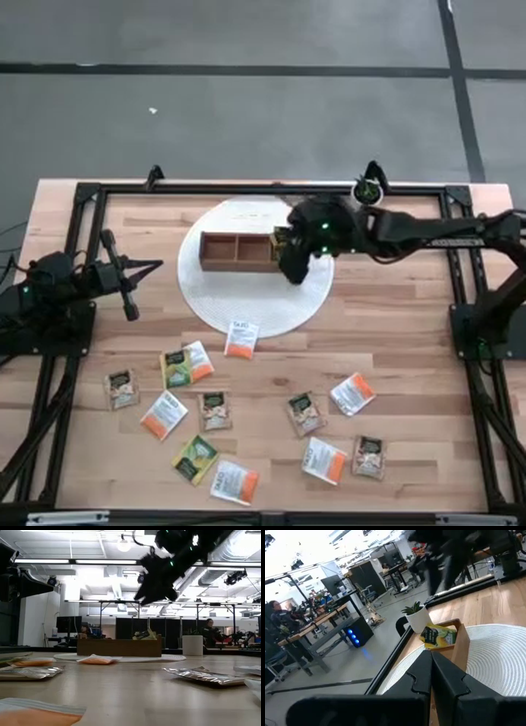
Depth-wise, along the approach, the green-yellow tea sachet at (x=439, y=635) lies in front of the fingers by 28.3 cm.
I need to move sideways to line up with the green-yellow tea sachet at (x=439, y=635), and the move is 3.9 cm to the right.
